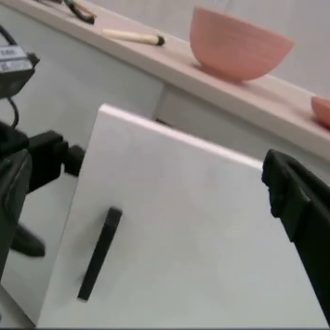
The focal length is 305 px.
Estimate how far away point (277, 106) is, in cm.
36.3
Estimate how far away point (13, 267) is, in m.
0.741
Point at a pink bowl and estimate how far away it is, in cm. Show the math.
Pixel: (240, 44)
Endpoints: (189, 34), (276, 66)
Size in the image = √((276 - 189)² + (66 - 34)²) = 93 px
Real size ≈ 12.3 cm
Distance = focal length · real size / size in the image = 305 · 12.3 / 93 = 40.3 cm
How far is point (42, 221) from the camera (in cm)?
61.8
